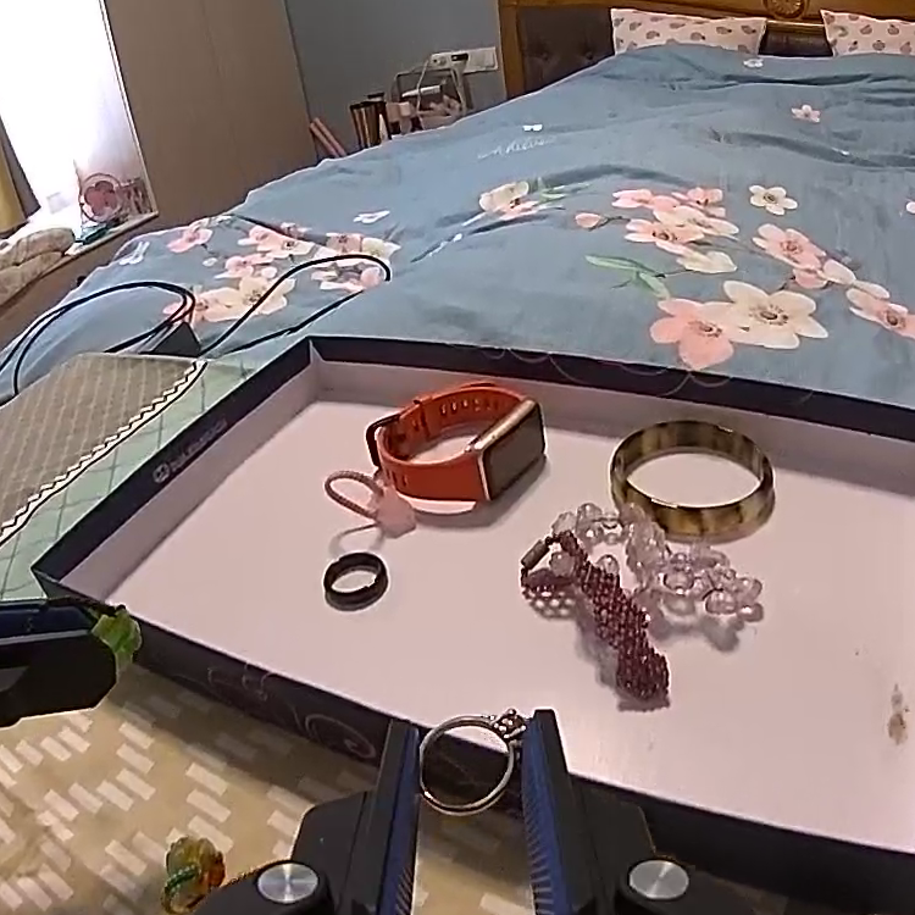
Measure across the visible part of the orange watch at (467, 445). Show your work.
Physical size ≈ 6.5 cm
Endpoints: (382, 474), (542, 420)
Apparent size = √((542 − 382)² + (474 − 420)²) = 169 px
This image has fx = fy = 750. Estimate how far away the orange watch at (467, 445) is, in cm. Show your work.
Distance = focal length × physical size ÷ apparent size = 750 × 6.5 ÷ 169 = 28.8 cm
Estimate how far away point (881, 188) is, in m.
0.885
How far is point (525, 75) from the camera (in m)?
2.024
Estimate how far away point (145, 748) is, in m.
0.217
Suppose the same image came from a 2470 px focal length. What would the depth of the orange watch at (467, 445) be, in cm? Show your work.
Distance = focal length × physical size ÷ apparent size = 2470 × 6.5 ÷ 169 = 95.0 cm
